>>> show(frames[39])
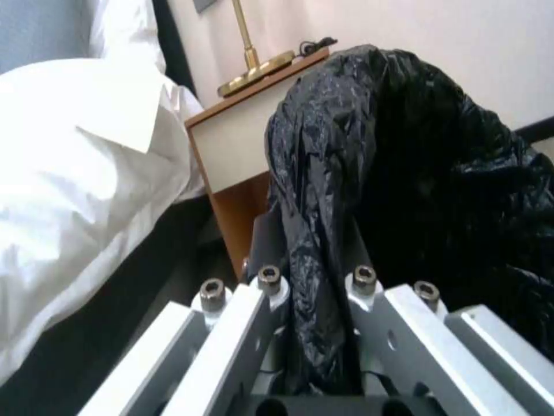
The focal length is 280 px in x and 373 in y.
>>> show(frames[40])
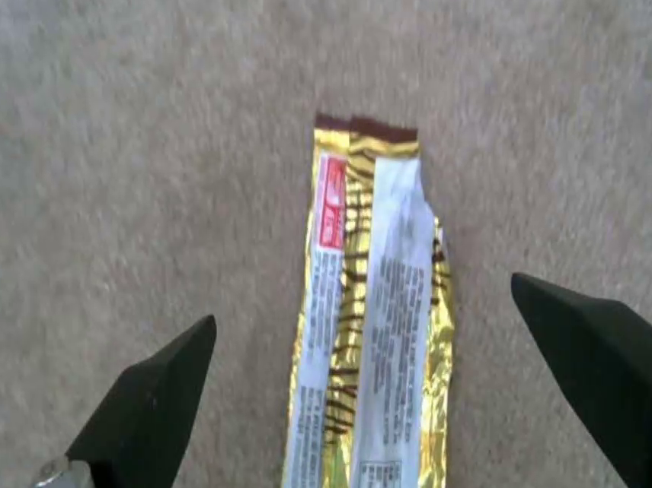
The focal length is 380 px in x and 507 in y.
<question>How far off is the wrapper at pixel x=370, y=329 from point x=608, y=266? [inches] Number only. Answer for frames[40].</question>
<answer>4.4</answer>
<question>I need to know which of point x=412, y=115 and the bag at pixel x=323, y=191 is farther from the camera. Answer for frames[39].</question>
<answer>point x=412, y=115</answer>
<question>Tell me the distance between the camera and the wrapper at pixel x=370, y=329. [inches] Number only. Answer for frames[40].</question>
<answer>6.2</answer>
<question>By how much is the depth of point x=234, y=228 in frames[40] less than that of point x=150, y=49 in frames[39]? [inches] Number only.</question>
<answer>27.3</answer>
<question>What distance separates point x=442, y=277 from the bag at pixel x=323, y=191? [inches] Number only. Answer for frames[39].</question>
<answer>5.6</answer>
